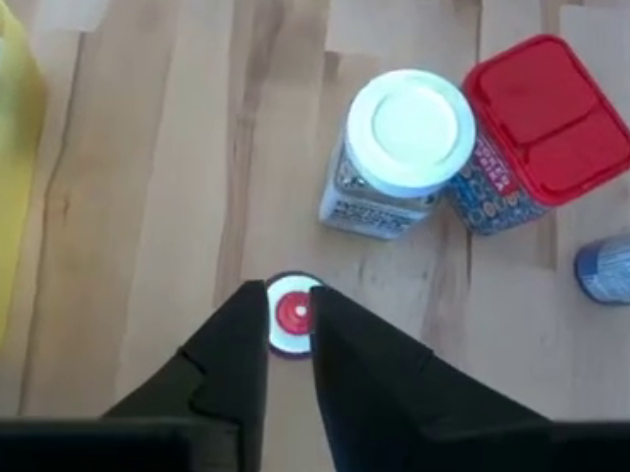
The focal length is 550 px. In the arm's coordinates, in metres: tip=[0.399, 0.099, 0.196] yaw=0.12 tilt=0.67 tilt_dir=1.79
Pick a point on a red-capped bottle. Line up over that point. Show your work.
Red-capped bottle: at (293, 317)
Spot straight below the gripper: (288, 358)
Error right in the image ≈ 0.002 m
Error up in the image ≈ 0.008 m
Image right, in the arm's axes = (cos(yaw), sin(yaw)) = (cos(0.12), sin(0.12)) = (0.993, 0.120)
Image up, in the arm's axes = (-sin(yaw), cos(yaw)) = (-0.120, 0.993)
Move = error right × image right + error up × image up = 0.002 × (0.993, 0.120) + 0.008 × (-0.120, 0.993) = (0.001, 0.008) m
Target = tip + move = (0.399, 0.099) + (0.001, 0.008) = (0.400, 0.107) m
Distance to move = √(0.001² + 0.008²) = 0.008 m
Lined up before moving (within 0.02 m)? 0.008 < 0.02, so yes
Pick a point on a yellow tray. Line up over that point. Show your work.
Yellow tray: at (4, 154)
Spot straight below the gripper: (288, 358)
Error right in the image ≈ -0.137 m
Error up in the image ≈ 0.095 m
Image right, in the arm's axes = (cos(yaw), sin(yaw)) = (cos(0.12), sin(0.12)) = (0.993, 0.120)
Image up, in the arm's axes = (-sin(yaw), cos(yaw)) = (-0.120, 0.993)
Move = error right × image right + error up × image up = -0.137 × (0.993, 0.120) + 0.095 × (-0.120, 0.993) = (-0.147, 0.078) m
Target = tip + move = (0.399, 0.099) + (-0.147, 0.078) = (0.252, 0.177) m
Distance to move = √((-0.147)² + 0.078²) = 0.166 m
Lined up before moving (within 0.02 m)? 0.166 ≥ 0.02, so no
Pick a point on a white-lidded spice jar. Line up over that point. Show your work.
White-lidded spice jar: at (402, 154)
Spot straight below the gripper: (288, 358)
Error right in the image ≈ 0.042 m
Error up in the image ≈ 0.062 m
Image right, in the arm's axes = (cos(yaw), sin(yaw)) = (cos(0.12), sin(0.12)) = (0.993, 0.120)
Image up, in the arm's axes = (-sin(yaw), cos(yaw)) = (-0.120, 0.993)
Move = error right × image right + error up × image up = 0.042 × (0.993, 0.120) + 0.062 × (-0.120, 0.993) = (0.034, 0.067) m
Target = tip + move = (0.399, 0.099) + (0.034, 0.067) = (0.433, 0.166) m
Distance to move = √(0.034² + 0.067²) = 0.075 m
Lined up before moving (within 0.02 m)? 0.075 ≥ 0.02, so no
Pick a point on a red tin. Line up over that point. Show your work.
Red tin: at (544, 128)
Spot straight below the gripper: (288, 358)
Error right in the image ≈ 0.105 m
Error up in the image ≈ 0.083 m
Image right, in the arm's axes = (cos(yaw), sin(yaw)) = (cos(0.12), sin(0.12)) = (0.993, 0.120)
Image up, in the arm's axes = (-sin(yaw), cos(yaw)) = (-0.120, 0.993)
Move = error right × image right + error up × image up = 0.105 × (0.993, 0.120) + 0.083 × (-0.120, 0.993) = (0.094, 0.095) m
Target = tip + move = (0.399, 0.099) + (0.094, 0.095) = (0.493, 0.194) m
Distance to move = √(0.094² + 0.095²) = 0.134 m
Lined up before moving (within 0.02 m)? 0.134 ≥ 0.02, so no
